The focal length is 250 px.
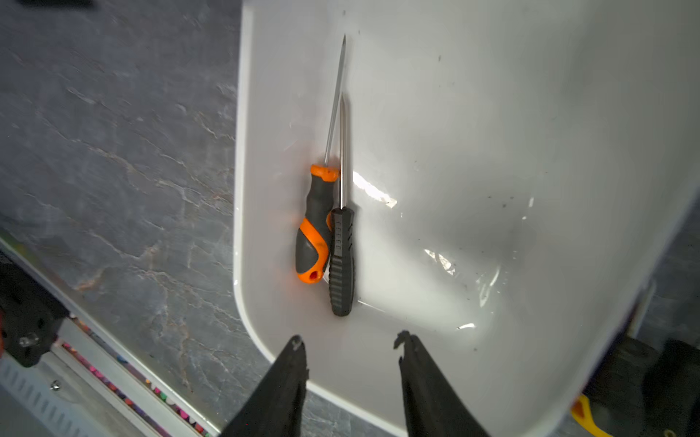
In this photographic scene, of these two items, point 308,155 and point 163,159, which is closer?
point 308,155

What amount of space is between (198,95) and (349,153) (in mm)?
137

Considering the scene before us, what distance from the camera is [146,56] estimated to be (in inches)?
8.18

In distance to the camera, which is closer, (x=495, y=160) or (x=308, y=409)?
(x=495, y=160)

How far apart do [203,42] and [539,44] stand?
0.24 m

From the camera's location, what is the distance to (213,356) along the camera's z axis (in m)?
0.22

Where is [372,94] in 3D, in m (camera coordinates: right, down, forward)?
(0.015, -0.076, 0.168)

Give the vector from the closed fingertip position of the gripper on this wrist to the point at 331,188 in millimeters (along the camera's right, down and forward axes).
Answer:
(-13, -66, 66)

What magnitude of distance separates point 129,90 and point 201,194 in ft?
0.35

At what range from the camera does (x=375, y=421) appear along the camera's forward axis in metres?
0.12

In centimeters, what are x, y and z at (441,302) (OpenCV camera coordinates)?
(6.5, 6.0, 17.6)

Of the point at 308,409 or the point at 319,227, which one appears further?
the point at 308,409

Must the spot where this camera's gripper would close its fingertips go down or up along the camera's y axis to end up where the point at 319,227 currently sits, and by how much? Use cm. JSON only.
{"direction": "up", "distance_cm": 4.2}

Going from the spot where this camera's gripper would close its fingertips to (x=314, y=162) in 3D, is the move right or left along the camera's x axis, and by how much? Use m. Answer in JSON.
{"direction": "left", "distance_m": 0.026}

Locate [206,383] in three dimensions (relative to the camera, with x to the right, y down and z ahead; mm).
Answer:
(-130, 143, 221)

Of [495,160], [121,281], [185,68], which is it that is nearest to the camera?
[495,160]

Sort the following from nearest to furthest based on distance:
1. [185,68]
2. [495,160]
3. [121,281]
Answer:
[495,160], [185,68], [121,281]

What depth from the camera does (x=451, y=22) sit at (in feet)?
0.50

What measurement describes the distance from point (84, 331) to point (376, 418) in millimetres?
298

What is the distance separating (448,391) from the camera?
70 mm

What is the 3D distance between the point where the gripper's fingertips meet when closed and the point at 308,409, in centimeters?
15.6

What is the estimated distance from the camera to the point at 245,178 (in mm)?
123

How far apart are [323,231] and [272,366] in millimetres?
88

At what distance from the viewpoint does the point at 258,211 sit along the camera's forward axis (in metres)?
0.14

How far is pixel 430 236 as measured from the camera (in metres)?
0.17

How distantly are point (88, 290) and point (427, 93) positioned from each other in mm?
340

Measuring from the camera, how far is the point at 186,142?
207mm
